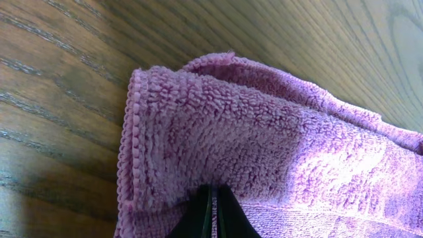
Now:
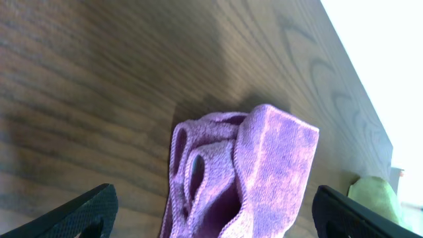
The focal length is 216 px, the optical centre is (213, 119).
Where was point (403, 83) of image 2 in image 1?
out of view
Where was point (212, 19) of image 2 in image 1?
out of view
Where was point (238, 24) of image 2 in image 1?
out of view
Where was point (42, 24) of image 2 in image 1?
out of view
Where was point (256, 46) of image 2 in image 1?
out of view
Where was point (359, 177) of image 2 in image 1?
out of view
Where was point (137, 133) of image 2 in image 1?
[29, 75]
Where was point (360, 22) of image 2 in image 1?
out of view
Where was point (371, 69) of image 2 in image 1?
out of view
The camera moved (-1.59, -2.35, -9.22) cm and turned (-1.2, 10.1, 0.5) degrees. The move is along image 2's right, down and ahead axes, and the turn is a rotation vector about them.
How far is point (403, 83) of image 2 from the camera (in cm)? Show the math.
Same point in image 1: out of view, so can't triangulate
Estimated depth ≈ 48.3 cm
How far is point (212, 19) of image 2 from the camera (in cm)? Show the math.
Same point in image 1: out of view, so can't triangulate
Estimated depth ≈ 18.5 cm
